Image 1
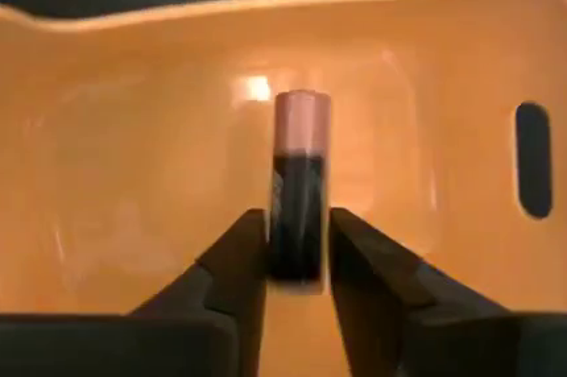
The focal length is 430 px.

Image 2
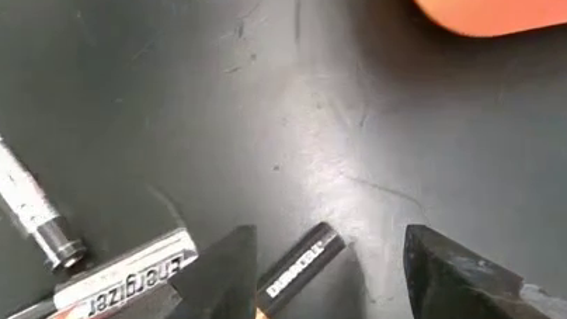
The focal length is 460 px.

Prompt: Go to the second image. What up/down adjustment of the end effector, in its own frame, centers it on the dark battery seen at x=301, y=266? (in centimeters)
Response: down by 1.6

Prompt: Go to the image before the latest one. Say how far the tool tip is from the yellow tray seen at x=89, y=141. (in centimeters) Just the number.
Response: 6.7

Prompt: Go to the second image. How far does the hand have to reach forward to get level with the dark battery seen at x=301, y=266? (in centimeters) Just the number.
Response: 1.6

